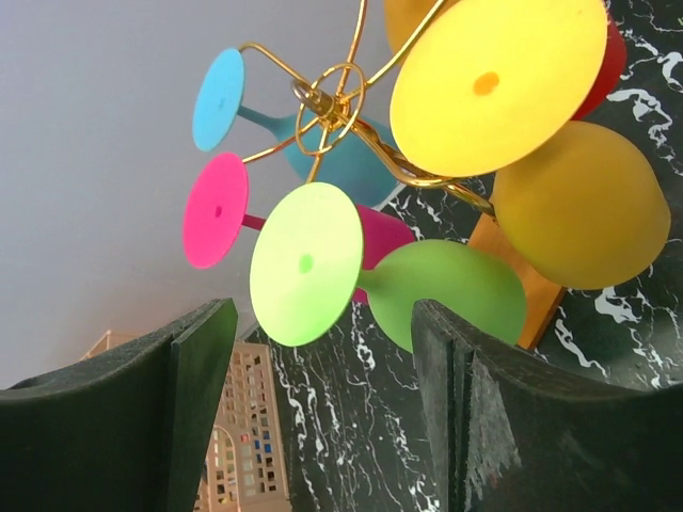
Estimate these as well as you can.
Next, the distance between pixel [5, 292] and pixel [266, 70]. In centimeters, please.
Just about 49.8 cm.
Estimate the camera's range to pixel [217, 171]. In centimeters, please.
26.6 cm or so.
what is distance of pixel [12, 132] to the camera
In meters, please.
Roughly 0.436 m.
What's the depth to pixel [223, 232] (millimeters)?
It's 249 mm away.
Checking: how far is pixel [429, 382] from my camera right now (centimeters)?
Roughly 12.6 cm.
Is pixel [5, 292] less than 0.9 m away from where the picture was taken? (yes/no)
yes
